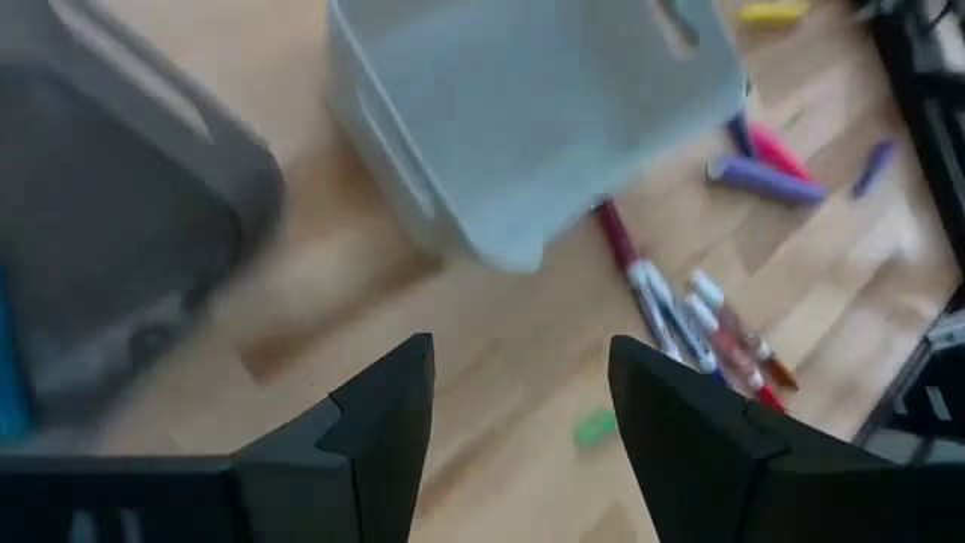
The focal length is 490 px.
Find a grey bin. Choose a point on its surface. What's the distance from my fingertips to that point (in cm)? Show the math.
Where the fingertips would meet: at (531, 361), depth ≈ 11.0 cm
Grey bin: at (526, 122), depth ≈ 29.7 cm
Ahead = object depth − fingertip depth = 29.7 − 11.0 = 18.7 cm
Right of the fingertips ≈ 1.5 cm
Down from the fingertips ≈ -11.3 cm
Total distance = √(ahead² + right² + down²) = √(18.7² + 1.5² + (-11.3)²) = 21.9 cm
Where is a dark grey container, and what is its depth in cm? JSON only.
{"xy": [122, 240], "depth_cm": 20.7}
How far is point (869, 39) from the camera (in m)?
0.482
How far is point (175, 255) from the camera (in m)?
0.215
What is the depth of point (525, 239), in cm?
24.3
